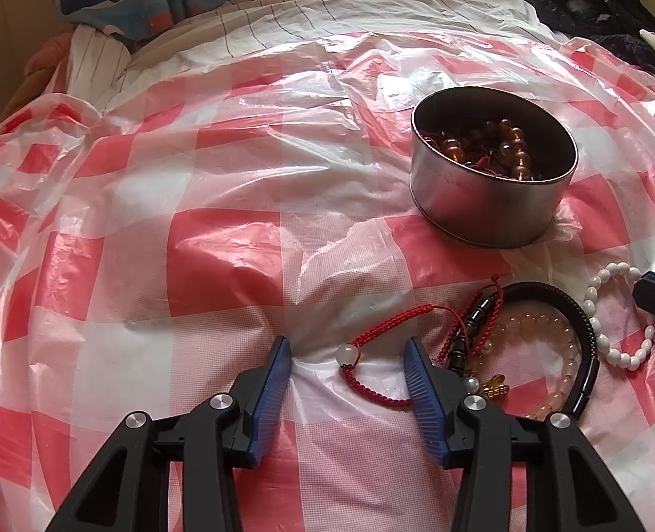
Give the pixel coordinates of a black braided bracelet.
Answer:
[586, 332]

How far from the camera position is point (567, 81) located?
219mm

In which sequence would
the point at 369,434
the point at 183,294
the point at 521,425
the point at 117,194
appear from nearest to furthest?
the point at 521,425
the point at 369,434
the point at 183,294
the point at 117,194

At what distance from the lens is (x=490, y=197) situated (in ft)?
0.40

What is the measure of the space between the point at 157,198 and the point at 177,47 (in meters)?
0.57

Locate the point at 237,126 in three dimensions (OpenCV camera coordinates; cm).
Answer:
(-6.0, -9.1, 17.7)

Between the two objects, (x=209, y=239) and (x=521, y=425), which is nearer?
(x=521, y=425)

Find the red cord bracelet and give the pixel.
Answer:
(394, 322)

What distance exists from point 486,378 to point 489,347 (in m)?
0.01

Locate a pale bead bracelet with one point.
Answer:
(542, 318)

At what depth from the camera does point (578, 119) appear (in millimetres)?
176

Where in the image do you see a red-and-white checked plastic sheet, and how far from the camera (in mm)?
(230,255), 128 mm

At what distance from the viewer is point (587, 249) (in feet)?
0.41

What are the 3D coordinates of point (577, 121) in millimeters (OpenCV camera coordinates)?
(219, -131, 175)

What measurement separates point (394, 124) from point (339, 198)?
0.302ft

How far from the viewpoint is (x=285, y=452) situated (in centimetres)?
9.3

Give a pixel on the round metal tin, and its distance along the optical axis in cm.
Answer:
(488, 215), 13.0 cm

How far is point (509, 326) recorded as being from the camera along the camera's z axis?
11.6 cm

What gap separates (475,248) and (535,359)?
6.4cm

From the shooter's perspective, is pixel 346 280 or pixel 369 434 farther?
pixel 346 280

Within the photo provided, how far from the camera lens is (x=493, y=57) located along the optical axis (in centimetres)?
26.6

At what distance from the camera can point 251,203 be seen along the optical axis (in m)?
0.15
